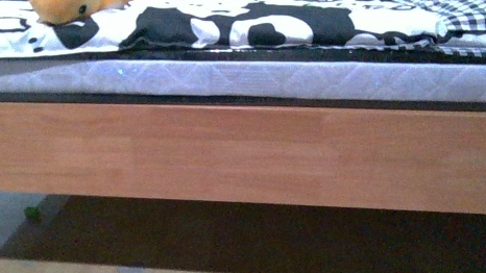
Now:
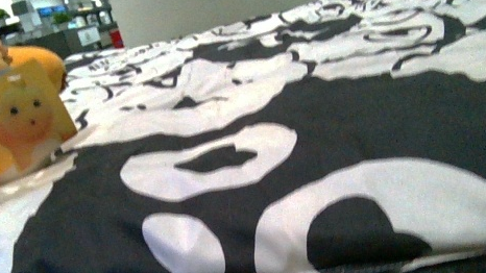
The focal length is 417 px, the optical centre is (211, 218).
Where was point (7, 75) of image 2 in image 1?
out of view
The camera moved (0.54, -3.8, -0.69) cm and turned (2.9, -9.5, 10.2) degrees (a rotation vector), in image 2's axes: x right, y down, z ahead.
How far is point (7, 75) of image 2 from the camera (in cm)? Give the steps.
In image 1: out of view, so can't triangulate
Depth ≈ 31.0 cm
